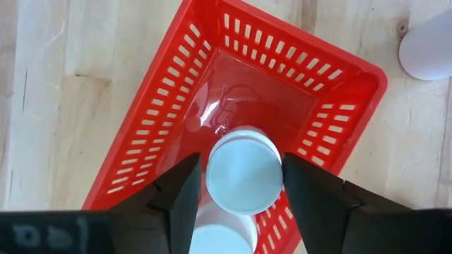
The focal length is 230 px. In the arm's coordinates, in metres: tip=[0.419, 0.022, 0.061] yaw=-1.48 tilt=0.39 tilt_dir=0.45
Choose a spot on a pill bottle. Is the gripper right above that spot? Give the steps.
Pill bottle: at (244, 169)
Going straight down, the gripper lands at: (247, 164)
Error right in the picture ≈ -0.001 m
Error up in the picture ≈ 0.001 m
Picture right, in the arm's axes = (cos(yaw), sin(yaw)) = (cos(-1.48), sin(-1.48)) = (0.091, -0.996)
Picture up, in the arm's axes = (-sin(yaw), cos(yaw)) = (0.996, 0.091)
Move = error right · picture right + error up · picture up = -0.001 · (0.091, -0.996) + 0.001 · (0.996, 0.091) = (0.001, 0.001) m
New position = tip + move = (0.419, 0.022) + (0.001, 0.001) = (0.420, 0.023) m
Length of the move = √(0.001² + 0.001²) = 0.001 m
Lined up (within 0.02 m)? 0.001 < 0.02, so yes
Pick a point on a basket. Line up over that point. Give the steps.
Basket: at (233, 78)
Going straight down, the gripper lands at: (247, 164)
Error right in the picture ≈ -0.014 m
Error up in the picture ≈ 0.055 m
Picture right, in the arm's axes = (cos(yaw), sin(yaw)) = (cos(-1.48), sin(-1.48)) = (0.091, -0.996)
Picture up, in the arm's axes = (-sin(yaw), cos(yaw)) = (0.996, 0.091)
Move = error right · picture right + error up · picture up = -0.014 · (0.091, -0.996) + 0.055 · (0.996, 0.091) = (0.054, 0.019) m
New position = tip + move = (0.419, 0.022) + (0.054, 0.019) = (0.473, 0.041) m
Length of the move = √(0.054² + 0.019²) = 0.057 m
Lined up before moving (within 0.02 m)? 0.057 ≥ 0.02, so no
